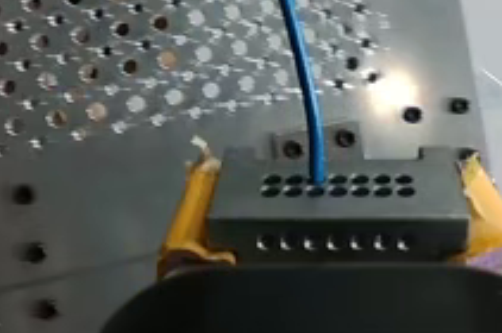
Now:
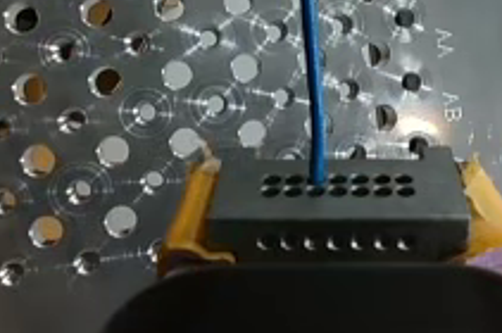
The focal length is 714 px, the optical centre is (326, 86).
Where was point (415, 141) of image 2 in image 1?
[362, 40]
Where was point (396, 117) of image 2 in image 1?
[351, 27]
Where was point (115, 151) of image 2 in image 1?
[203, 52]
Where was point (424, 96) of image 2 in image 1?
[366, 15]
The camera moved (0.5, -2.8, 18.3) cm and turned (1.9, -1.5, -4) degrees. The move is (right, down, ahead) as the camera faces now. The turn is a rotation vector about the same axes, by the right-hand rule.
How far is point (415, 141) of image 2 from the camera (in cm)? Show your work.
In image 1: (362, 40)
Lens distortion: small
Without the rotation = (362, 40) rotated by (-1.9, 1.5, 4) degrees = (383, 67)
Parallax in y = 67 - 141 = -74 px
Pixels from centre = 67 - 86 = -19 px
Depth = (focal length * move down - pixels from centre * move ahead) / parallax = (714 * (-2.8) - (-19) * 18.3) / (-74) = (-1999.2 - (-347.7)) / (-74) = -1651.5 / (-74) = 22.3 cm
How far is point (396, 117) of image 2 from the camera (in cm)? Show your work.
In image 1: (351, 27)
Lens distortion: small
Without the rotation = (351, 27) rotated by (-1.9, 1.5, 4) degrees = (373, 53)
Parallax in y = 53 - 117 = -64 px
Pixels from centre = 53 - 86 = -33 px
Depth = (focal length * move down - pixels from centre * move ahead) / parallax = (714 * (-2.8) - (-33) * 18.3) / (-64) = (-1999.2 - (-603.9)) / (-64) = -1395.3 / (-64) = 21.8 cm
